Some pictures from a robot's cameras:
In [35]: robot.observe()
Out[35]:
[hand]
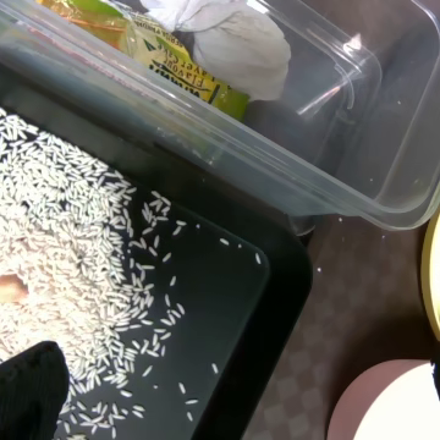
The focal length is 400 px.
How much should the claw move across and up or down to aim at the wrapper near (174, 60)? left: 3.9 cm; up: 5.6 cm
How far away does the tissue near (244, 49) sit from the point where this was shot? approximately 21.3 cm
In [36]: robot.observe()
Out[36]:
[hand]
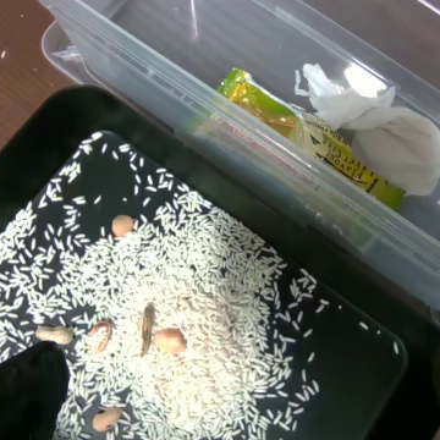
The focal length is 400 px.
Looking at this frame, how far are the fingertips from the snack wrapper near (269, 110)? approximately 18.2 cm
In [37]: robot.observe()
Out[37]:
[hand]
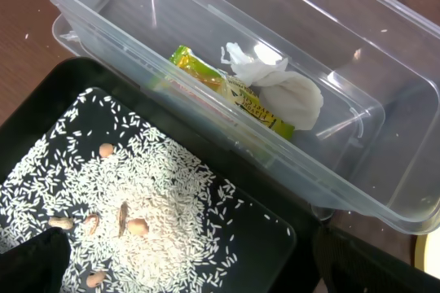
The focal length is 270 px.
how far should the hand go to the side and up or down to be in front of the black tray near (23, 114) left: 13.8 cm; up: 0.0 cm
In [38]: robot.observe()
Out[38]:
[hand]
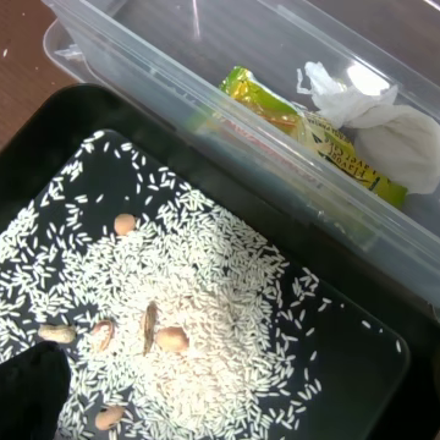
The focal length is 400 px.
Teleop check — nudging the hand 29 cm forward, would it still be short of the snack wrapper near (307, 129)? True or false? false
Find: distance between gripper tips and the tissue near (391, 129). approximately 18.3 cm
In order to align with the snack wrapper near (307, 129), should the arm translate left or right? right
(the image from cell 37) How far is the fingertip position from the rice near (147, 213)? approximately 14.6 cm
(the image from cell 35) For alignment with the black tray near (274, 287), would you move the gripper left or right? right
